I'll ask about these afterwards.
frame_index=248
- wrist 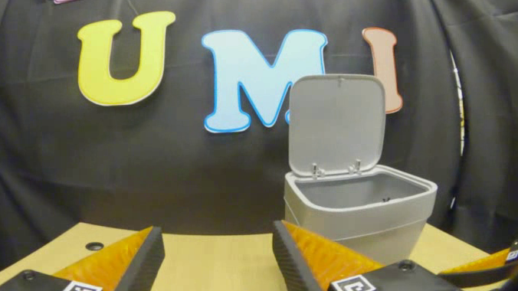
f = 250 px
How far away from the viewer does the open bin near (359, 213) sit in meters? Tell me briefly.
Around 0.297 m.
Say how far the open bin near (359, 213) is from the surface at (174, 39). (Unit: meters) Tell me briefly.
0.766 m or so.
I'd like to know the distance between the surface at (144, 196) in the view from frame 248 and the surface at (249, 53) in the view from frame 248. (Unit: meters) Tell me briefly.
Looks like 0.636 m.
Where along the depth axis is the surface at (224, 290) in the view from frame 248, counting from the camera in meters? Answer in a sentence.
It's 0.500 m away.
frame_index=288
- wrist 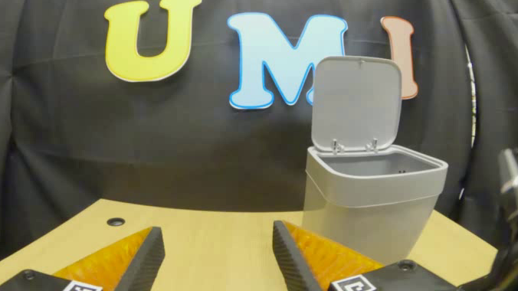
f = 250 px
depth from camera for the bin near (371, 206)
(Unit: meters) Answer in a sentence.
That's 0.335 m.
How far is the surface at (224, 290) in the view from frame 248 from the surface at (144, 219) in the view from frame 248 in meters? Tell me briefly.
roughly 0.421 m
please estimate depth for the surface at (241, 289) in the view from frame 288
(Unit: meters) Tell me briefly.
Around 0.460 m.
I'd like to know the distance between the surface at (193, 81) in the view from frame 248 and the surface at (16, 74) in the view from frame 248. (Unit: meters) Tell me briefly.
roughly 0.761 m
